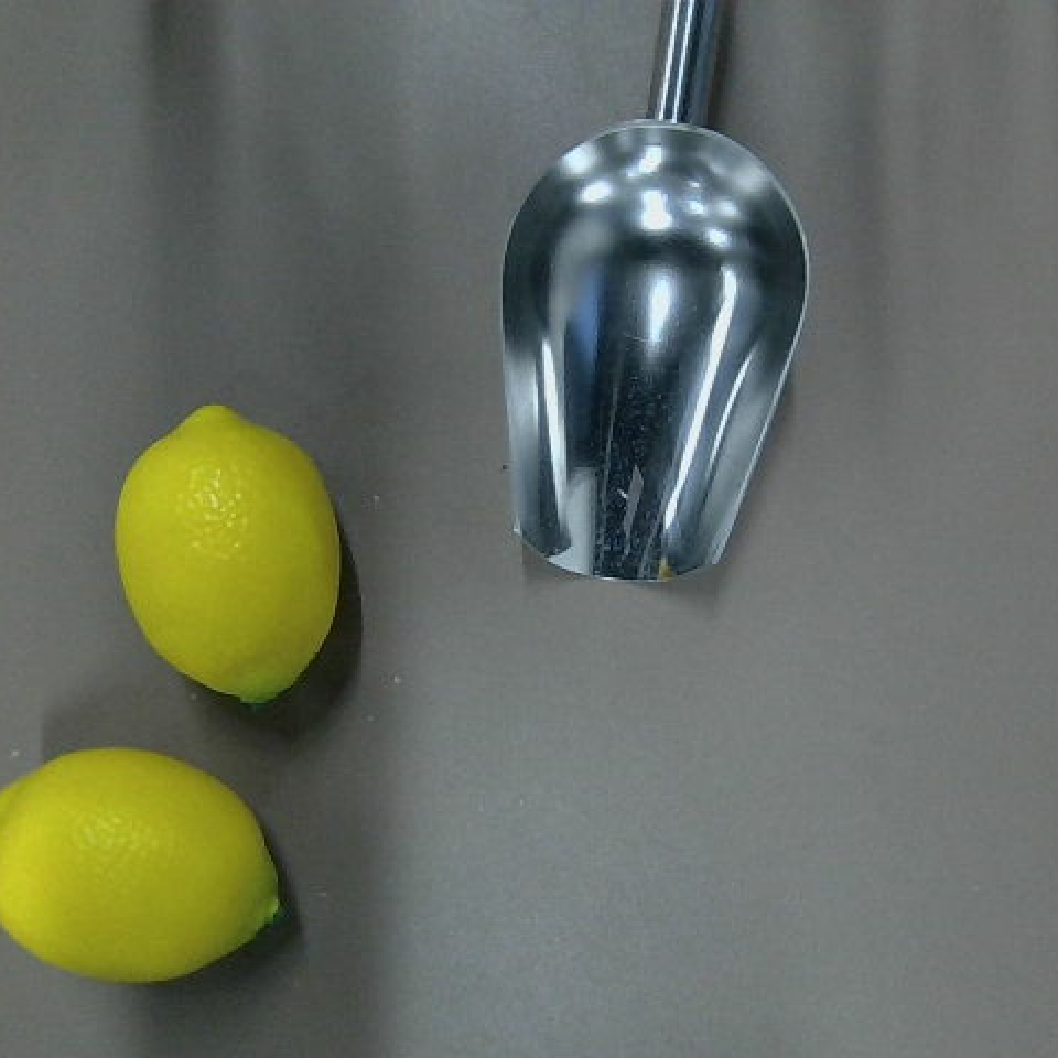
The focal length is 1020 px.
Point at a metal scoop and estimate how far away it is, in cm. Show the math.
Location: (655, 254)
Edges: (654, 87), (654, 578)
Size in pixels = 578 - 87 = 491 px
Actual size ≈ 16.1 cm
Depth = focal length * actual size / size in pixels = 1020 * 16.1 / 491 = 33.4 cm
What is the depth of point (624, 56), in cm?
36.0
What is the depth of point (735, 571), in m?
0.367
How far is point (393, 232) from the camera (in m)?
0.360
